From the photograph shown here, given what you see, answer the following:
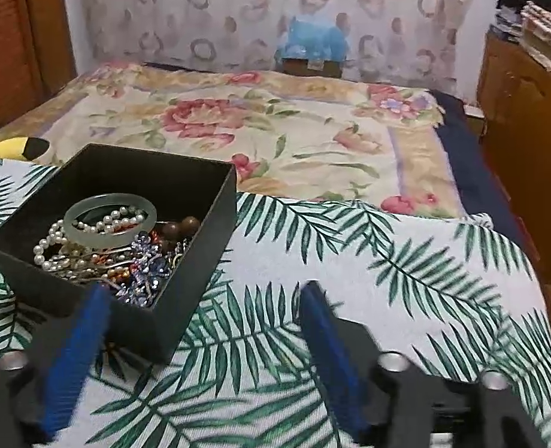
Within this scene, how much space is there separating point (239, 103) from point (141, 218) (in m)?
0.955

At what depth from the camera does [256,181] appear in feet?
2.684

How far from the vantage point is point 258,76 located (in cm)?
130.3

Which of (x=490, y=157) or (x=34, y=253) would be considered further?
(x=490, y=157)

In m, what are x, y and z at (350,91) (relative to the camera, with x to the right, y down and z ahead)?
(0.281, -0.461, 1.241)

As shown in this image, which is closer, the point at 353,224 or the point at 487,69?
the point at 353,224

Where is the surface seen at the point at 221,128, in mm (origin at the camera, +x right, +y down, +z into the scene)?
(-150, -270, 1014)

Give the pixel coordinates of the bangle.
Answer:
[109,218]

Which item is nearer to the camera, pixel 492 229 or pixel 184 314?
pixel 184 314

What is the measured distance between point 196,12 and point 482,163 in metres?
1.643

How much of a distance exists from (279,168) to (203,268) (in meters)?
0.672

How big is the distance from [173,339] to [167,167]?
12.7 cm

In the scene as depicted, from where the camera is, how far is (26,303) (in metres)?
0.212

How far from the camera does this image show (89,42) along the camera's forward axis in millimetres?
1917

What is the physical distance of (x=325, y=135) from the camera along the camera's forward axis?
3.307ft

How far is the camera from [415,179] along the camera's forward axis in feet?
2.831

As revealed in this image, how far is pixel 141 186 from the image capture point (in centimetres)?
27.4

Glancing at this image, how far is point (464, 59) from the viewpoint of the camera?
1737mm
